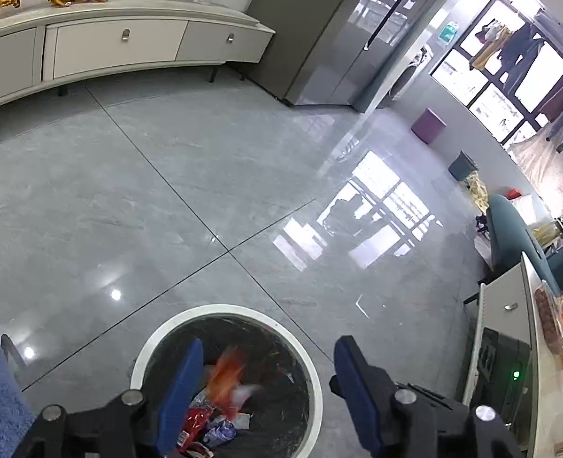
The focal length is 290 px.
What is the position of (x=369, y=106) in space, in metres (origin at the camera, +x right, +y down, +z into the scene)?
(0.740, -1.051, 2.210)

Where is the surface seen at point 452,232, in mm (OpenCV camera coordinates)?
(1176, -7, 1731)

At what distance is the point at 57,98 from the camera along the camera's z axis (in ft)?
2.706

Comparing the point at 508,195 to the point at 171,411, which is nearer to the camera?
the point at 171,411

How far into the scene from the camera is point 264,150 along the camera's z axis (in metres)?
1.173

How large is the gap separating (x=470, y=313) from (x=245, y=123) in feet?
4.763

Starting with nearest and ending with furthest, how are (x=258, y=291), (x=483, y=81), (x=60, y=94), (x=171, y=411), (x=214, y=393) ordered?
(x=171, y=411) < (x=214, y=393) < (x=258, y=291) < (x=60, y=94) < (x=483, y=81)

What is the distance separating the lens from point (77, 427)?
57 mm

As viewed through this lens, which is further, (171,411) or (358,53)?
(358,53)

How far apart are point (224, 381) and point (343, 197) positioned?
966 mm

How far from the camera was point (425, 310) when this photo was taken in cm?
102.6

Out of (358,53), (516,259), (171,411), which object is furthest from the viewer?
(358,53)

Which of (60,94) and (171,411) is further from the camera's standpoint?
(60,94)

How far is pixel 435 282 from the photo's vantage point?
1.191 m

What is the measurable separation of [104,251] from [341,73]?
1655 mm

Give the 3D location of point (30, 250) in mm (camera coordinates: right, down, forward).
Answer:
(-588, 28, 487)

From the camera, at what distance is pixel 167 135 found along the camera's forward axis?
0.954 meters

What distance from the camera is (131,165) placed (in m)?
0.794

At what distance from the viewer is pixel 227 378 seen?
0.418 meters

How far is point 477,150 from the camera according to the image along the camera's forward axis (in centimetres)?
284.1

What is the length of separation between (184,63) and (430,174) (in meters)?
2.122

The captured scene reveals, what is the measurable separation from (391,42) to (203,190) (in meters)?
1.810

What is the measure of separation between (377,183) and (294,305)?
1.018 m
